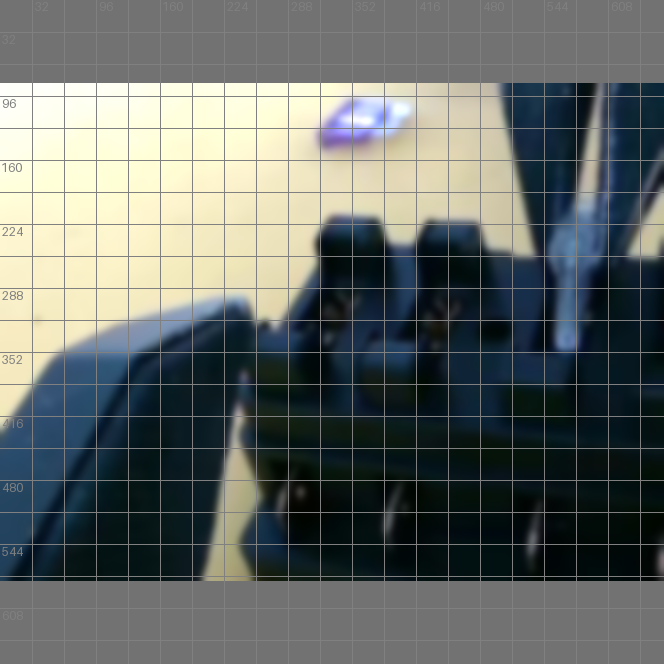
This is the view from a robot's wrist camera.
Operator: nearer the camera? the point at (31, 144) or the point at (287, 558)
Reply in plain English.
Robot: That would be the point at (287, 558).
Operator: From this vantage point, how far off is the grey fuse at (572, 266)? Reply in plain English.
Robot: It's roughly 11.1 centimetres from the lens.
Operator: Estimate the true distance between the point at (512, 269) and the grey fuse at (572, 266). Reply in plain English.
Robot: roughly 1.1 centimetres
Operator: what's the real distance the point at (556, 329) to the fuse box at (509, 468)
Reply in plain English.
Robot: Close to 1.8 centimetres.
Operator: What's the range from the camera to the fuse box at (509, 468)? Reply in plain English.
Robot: The depth is 11.0 centimetres.
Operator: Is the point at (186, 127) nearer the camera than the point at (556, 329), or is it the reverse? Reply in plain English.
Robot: The point at (556, 329) is closest.
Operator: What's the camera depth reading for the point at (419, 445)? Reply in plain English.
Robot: Roughly 11.4 centimetres from the viewpoint.
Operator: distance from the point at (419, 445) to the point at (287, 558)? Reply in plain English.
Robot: 2.7 centimetres or so.
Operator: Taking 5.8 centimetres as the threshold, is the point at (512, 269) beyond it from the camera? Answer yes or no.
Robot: Yes
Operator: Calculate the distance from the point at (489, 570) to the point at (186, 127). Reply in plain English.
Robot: Best guess: 16.9 centimetres.
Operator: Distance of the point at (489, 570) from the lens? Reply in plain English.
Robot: It's 11.7 centimetres away.
